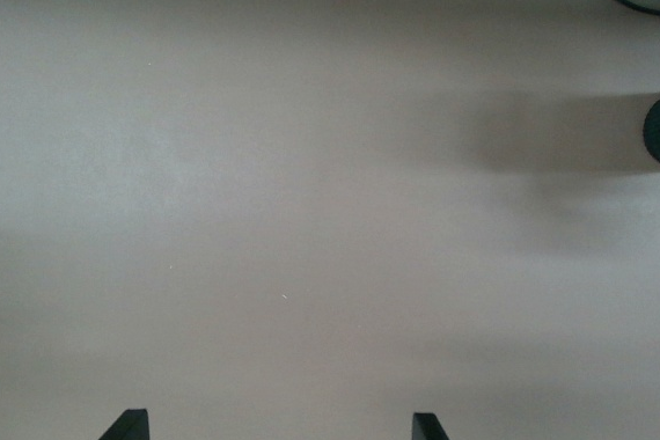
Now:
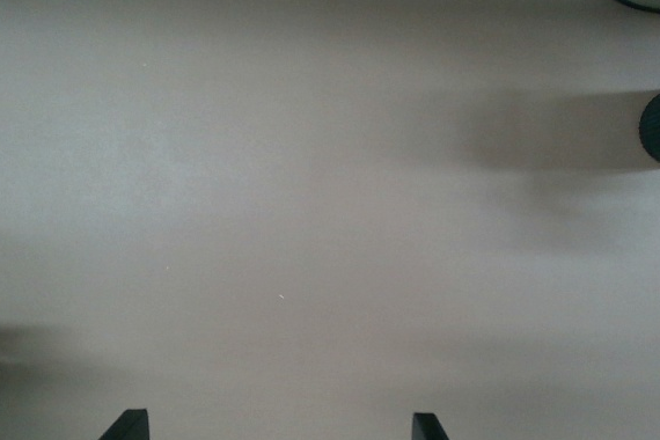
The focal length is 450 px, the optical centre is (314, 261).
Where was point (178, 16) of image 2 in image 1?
[184, 16]
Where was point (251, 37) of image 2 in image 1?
[257, 37]
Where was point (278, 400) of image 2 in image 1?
[281, 399]
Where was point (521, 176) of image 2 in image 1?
[525, 178]
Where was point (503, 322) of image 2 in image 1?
[506, 323]
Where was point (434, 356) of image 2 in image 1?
[437, 356]
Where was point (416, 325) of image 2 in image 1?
[419, 326]
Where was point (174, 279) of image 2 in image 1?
[177, 279]
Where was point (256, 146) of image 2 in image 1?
[260, 146]
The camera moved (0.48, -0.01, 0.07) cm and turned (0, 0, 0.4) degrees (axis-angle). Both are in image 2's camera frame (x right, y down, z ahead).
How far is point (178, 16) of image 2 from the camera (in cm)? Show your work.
In image 1: (184, 16)
Lens distortion: small
With the camera's turn undone = (184, 16) rotated by (0, 0, -0.4) degrees = (182, 17)
Disparity in x = 182 - 178 = 4 px, too small to triangulate
Depth by eye ≈ 54.8 cm
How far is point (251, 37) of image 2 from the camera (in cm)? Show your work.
In image 1: (257, 37)
Lens distortion: small
With the camera's turn undone = (257, 37) rotated by (0, 0, -0.4) degrees = (255, 37)
Disparity in x = 255 - 251 = 4 px, too small to triangulate
Depth by eye ≈ 54.7 cm
